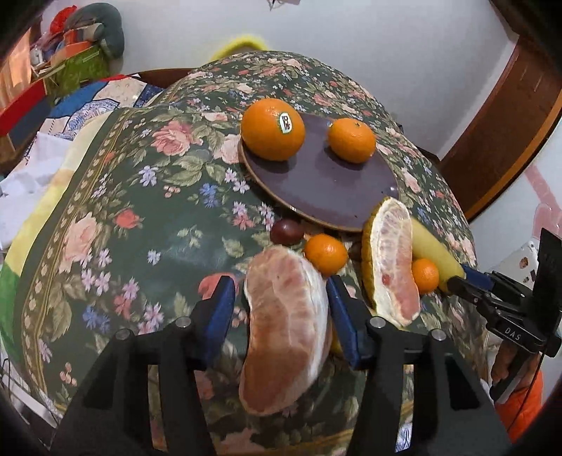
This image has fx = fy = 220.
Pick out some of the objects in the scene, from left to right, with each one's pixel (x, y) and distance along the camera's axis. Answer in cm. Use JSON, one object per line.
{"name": "large orange", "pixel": [272, 129], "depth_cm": 17.7}
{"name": "purple plate", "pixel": [325, 189], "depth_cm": 22.1}
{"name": "large orange", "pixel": [328, 255], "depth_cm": 14.9}
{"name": "large orange", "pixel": [351, 139], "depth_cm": 22.9}
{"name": "pomelo wedge with peel", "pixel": [389, 285], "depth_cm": 15.0}
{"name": "large orange", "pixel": [425, 274], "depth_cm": 16.1}
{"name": "yellow banana", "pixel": [425, 245], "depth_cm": 17.7}

